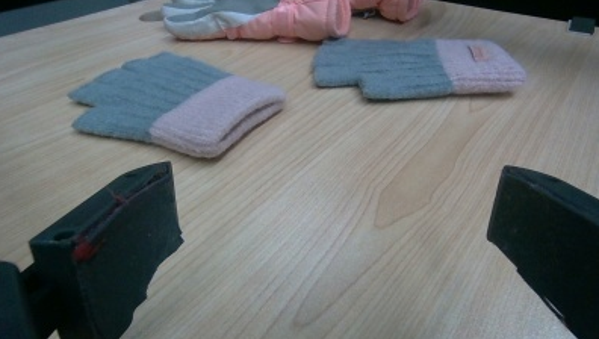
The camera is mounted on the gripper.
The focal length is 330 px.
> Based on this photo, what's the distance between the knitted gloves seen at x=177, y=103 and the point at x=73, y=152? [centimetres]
roughly 7.2 centimetres
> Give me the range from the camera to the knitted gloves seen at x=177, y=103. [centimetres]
roughly 22.8 centimetres
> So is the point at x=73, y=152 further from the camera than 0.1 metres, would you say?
yes
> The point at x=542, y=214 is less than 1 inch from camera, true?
no
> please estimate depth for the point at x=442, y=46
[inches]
roughly 11.0 inches
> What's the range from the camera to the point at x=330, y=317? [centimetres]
roughly 12.6 centimetres
